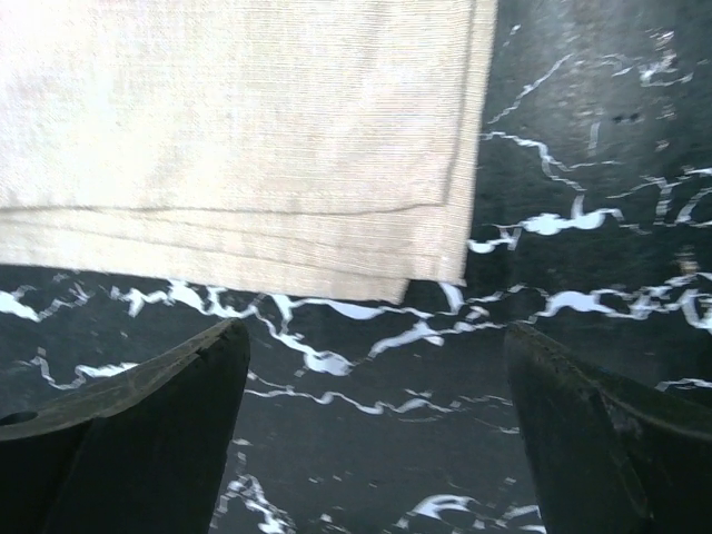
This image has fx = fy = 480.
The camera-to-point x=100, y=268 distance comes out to 22 centimetres.
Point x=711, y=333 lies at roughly 18 centimetres from the camera.
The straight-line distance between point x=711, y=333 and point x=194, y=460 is 19 centimetres.
